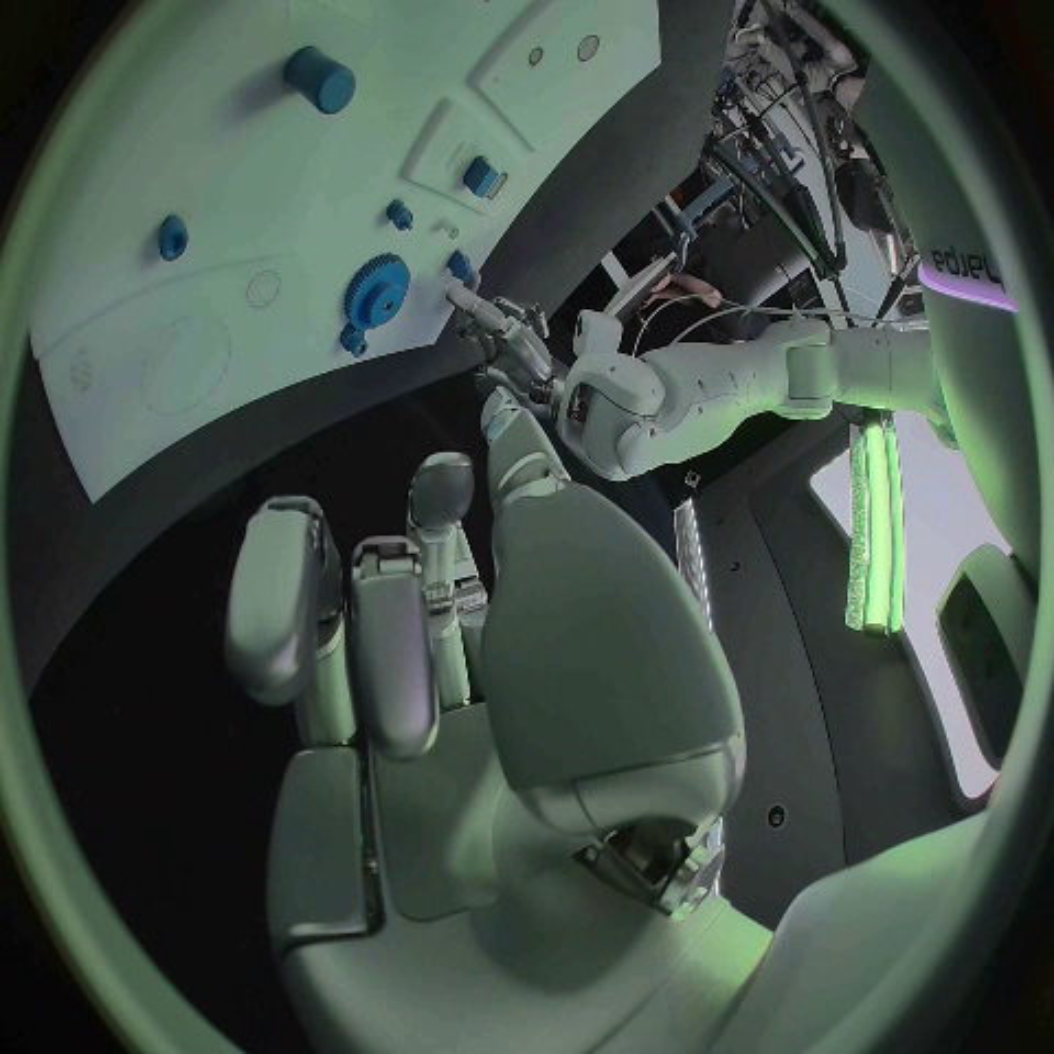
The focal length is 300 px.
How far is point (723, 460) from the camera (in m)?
2.431
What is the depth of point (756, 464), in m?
2.205
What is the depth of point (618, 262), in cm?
126.4
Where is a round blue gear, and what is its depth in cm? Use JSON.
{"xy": [378, 286], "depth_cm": 18.9}
